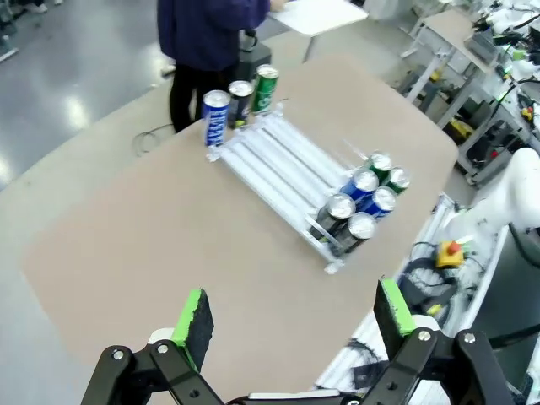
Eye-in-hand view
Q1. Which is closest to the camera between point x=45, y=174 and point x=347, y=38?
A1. Point x=45, y=174.

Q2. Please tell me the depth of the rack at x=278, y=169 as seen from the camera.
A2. Roughly 0.701 meters.

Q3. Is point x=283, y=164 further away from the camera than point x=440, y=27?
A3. No.

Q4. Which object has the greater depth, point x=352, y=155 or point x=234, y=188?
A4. Point x=352, y=155.

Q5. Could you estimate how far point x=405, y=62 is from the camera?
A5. Roughly 2.946 meters.

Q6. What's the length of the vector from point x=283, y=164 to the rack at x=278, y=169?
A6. Roughly 0.019 meters.

